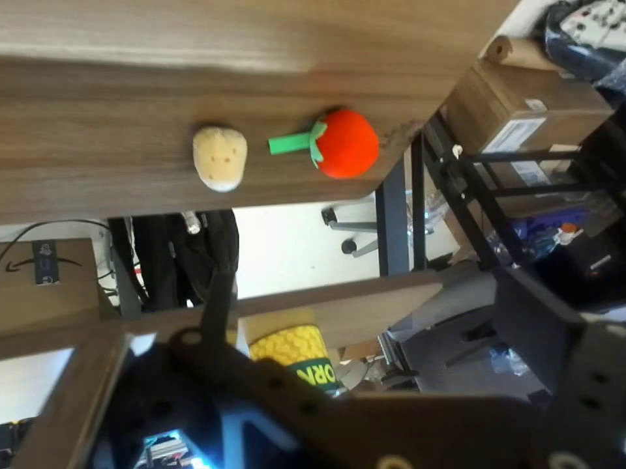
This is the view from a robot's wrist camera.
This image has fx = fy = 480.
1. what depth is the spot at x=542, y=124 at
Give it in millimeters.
1450 millimeters or so.
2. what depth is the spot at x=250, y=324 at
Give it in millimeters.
331 millimeters or so.
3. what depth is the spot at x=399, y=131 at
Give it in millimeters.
421 millimeters or so.
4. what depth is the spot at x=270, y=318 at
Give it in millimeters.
336 millimeters or so.
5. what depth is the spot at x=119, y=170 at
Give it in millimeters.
344 millimeters or so.
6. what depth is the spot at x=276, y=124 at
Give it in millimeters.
358 millimeters or so.
